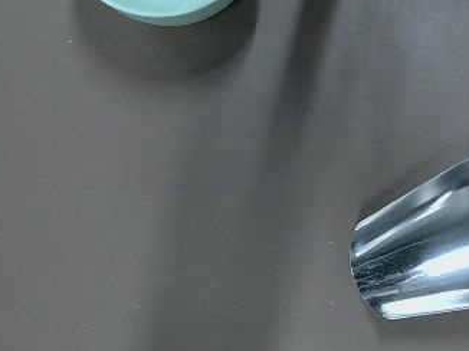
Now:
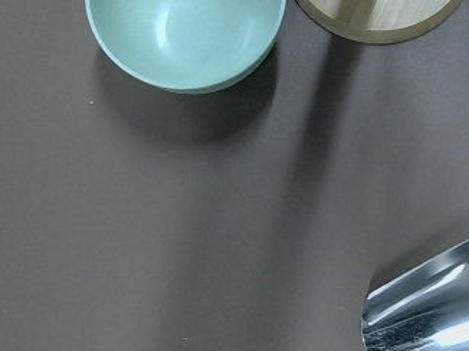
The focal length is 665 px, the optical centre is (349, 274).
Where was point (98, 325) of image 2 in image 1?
[83, 266]
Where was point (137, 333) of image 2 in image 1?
[122, 272]
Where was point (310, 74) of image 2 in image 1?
[291, 6]
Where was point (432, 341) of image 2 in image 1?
[421, 271]
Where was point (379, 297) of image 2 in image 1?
[366, 228]
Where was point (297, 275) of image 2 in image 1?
[283, 210]
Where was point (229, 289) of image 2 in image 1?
[215, 227]
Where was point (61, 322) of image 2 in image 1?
[45, 264]
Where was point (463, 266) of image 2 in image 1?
[452, 193]
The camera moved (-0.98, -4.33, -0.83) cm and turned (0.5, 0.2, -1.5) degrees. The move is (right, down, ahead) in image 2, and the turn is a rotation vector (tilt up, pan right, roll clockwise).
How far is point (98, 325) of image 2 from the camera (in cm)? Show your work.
In image 1: (83, 266)
Lens distortion: small
Without the rotation = (83, 266) rotated by (-0.5, -0.2, 1.5) degrees = (81, 265)
Parallax in y = 265 - 325 = -60 px
Pixels from centre = 265 - 274 = -9 px
Depth = (focal length * move down - pixels from centre * move ahead) / parallax = (665 * (-4.33) - (-9) * (-0.83)) / (-60) = (-2879.45 - 7.47) / (-60) = -2886.92 / (-60) = 48.1 cm
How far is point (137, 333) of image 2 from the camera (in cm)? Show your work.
In image 1: (122, 272)
Lens distortion: small
Without the rotation = (122, 272) rotated by (-0.5, -0.2, 1.5) degrees = (119, 272)
Parallax in y = 272 - 333 = -61 px
Pixels from centre = 272 - 274 = -2 px
Depth = (focal length * move down - pixels from centre * move ahead) / parallax = (665 * (-4.33) - (-2) * (-0.83)) / (-61) = (-2879.45 - 1.66) / (-61) = -2881.11 / (-61) = 47.2 cm
